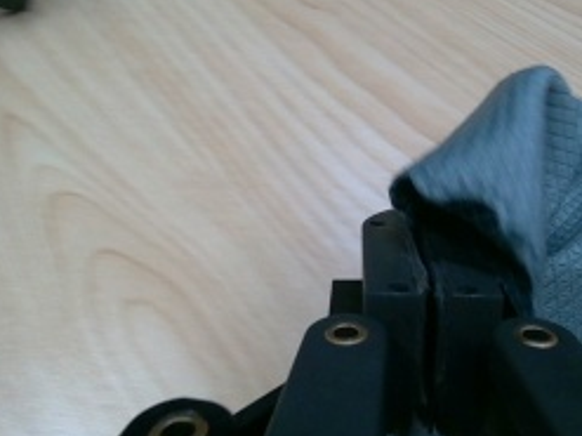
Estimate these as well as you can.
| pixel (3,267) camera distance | 16.6 cm |
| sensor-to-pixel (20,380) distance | 14.4 cm |
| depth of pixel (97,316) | 15.2 cm |
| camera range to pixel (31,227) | 17.4 cm |
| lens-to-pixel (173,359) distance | 14.3 cm |
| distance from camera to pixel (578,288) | 12.2 cm |
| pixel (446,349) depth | 7.7 cm |
